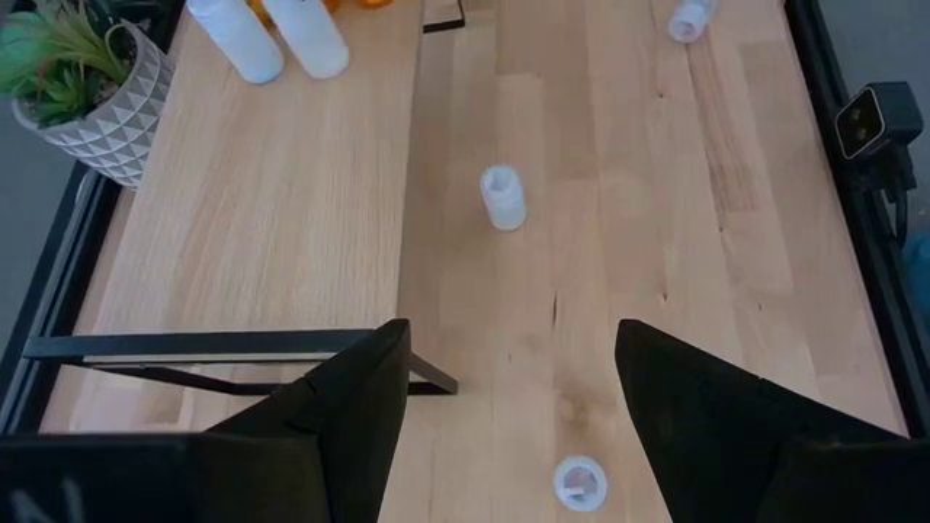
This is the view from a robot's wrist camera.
In the gripper's forward direction, the gap from the tips to the small bottle near (240,21) measures 0.232 metres.
The off-center distance of the small bottle near (240,21) from the gripper centerline is 0.155 metres to the left.
Relative to the gripper's fingertips, the white cap near (579,478) is positioned 0.062 metres to the right, 0.182 metres down and 0.147 metres forward.
For the fingers to point right at the small bottle near (240,21), the wrist-cam view says move up.
